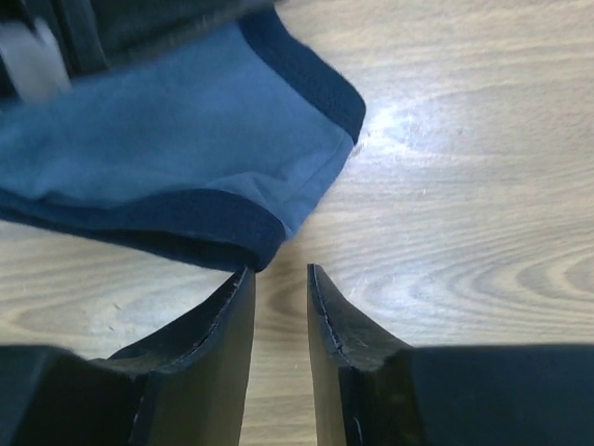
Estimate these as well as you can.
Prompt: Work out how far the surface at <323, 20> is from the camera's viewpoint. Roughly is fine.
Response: 0.17m

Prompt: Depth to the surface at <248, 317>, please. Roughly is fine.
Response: 0.13m

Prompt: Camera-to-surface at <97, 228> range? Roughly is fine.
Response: 0.16m

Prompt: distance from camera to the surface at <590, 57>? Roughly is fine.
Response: 0.17m

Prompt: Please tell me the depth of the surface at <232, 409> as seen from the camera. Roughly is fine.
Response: 0.10m

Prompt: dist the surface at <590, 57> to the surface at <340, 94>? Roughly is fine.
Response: 0.11m

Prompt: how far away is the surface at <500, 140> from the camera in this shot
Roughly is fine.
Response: 0.17m

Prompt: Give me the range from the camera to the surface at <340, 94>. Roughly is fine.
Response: 0.17m

